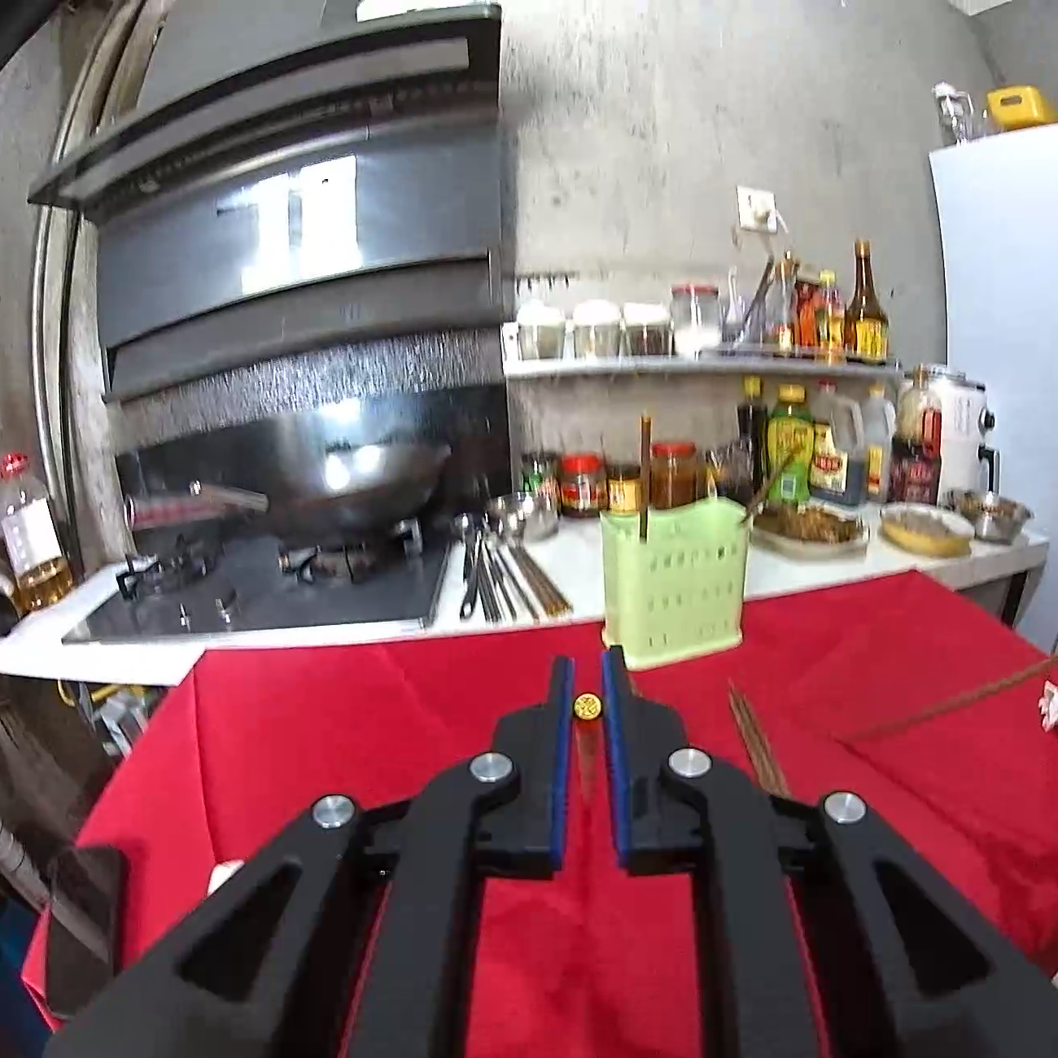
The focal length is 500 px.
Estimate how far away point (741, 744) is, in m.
0.369
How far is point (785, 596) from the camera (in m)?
0.598
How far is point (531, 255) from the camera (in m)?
0.803
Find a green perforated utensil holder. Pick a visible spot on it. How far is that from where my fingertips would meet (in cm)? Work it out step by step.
Where the fingertips would meet: pixel (580, 679), depth ≈ 13.1 cm
Green perforated utensil holder: pixel (675, 589), depth ≈ 46.4 cm
Ahead = object depth - fingertip depth = 46.4 - 13.1 = 33.3 cm
Right of the fingertips ≈ 8.8 cm
Down from the fingertips ≈ 0.4 cm
Straight-line distance = √(ahead² + right² + down²) = √(33.3² + 8.8² + 0.4²) = 34.4 cm
